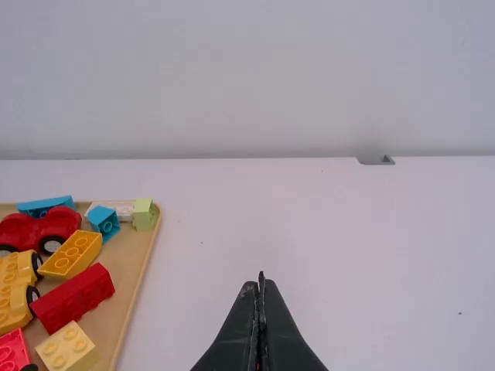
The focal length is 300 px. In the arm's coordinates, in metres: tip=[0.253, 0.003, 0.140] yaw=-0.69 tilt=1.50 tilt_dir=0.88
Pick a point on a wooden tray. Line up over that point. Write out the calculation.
Wooden tray: at (128, 267)
Where the gripper would land: below the image
Offset right in the image ≈ -0.142 m
Offset up in the image ≈ 0.183 m
Image right, in the arm's axes = (cos(yaw), sin(yaw)) = (cos(-0.69), sin(-0.69)) = (0.771, -0.637)
Image up, in the arm's axes = (-sin(yaw), cos(yaw)) = (0.637, 0.771)
Move = offset right × image right + offset up × image up = -0.142 × (0.771, -0.637) + 0.183 × (0.637, 0.771) = (0.007, 0.232) m
New position = tip + move = (0.253, 0.003) + (0.007, 0.232) = (0.260, 0.235) m
Length of the move = √(0.007² + 0.232²) = 0.232 m
Lined up already (within 0.02 m)? 0.232 ≥ 0.02, so no
